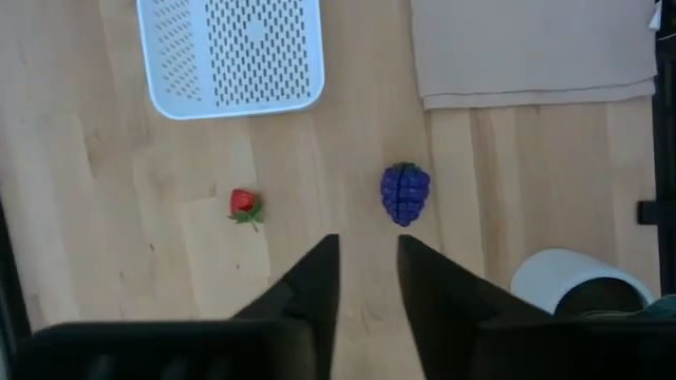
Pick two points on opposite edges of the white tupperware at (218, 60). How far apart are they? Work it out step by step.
True span ≈ 16.5 cm
Opposite edges: (144, 60), (322, 60)
Span in the image = 322 − 144 = 178 px
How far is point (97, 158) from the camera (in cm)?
38.0
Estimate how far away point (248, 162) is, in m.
0.374
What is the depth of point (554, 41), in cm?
34.5
